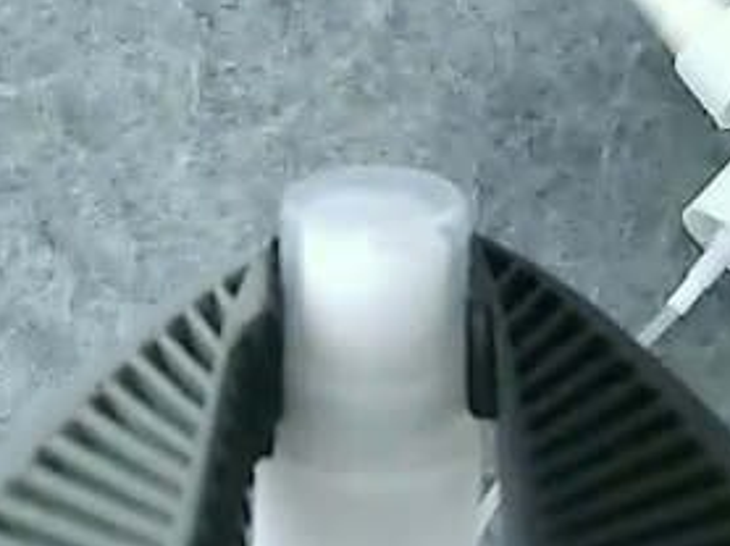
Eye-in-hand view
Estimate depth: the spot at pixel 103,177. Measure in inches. It's about 10.6 inches away.
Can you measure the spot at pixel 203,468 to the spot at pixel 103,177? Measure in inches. 6.9 inches
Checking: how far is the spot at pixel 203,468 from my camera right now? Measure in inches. It's roughly 4.0 inches from the lens.
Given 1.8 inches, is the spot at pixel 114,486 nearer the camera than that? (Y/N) N.
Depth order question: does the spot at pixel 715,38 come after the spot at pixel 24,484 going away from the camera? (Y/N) Y.
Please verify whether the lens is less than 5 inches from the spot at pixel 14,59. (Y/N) N.
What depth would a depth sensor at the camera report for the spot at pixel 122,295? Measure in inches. Looks like 10.4 inches.
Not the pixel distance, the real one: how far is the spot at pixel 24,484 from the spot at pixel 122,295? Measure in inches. They're about 6.5 inches apart.
